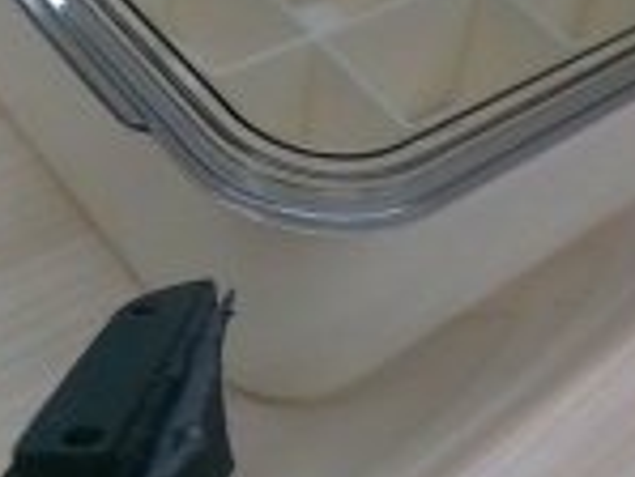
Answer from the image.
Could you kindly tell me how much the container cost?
I'm sorry, but the photo can't tell me what the container cost.
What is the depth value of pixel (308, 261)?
about 16.4 cm
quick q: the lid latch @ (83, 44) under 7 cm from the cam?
nope
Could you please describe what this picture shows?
The picture shows a corner of a cream-coloured container with a clear, grey-edged lid and divided compartments inside, resting on a light wood-grain surface, with a dark gripper finger at the lower left.
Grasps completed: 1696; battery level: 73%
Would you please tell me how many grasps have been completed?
1696 grasps have been completed.
